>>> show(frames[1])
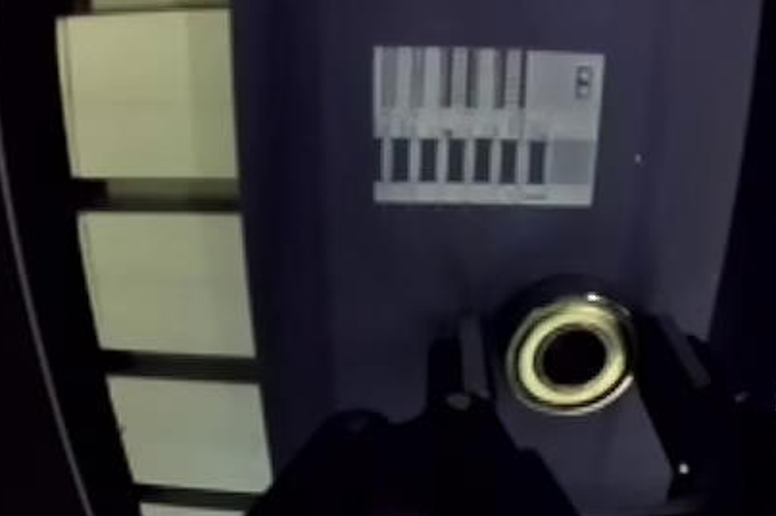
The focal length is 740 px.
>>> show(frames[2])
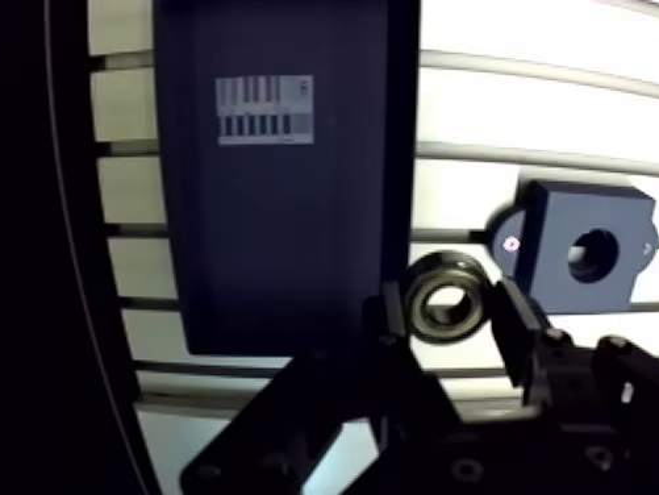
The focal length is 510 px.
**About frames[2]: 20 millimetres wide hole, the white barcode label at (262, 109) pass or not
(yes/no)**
No.

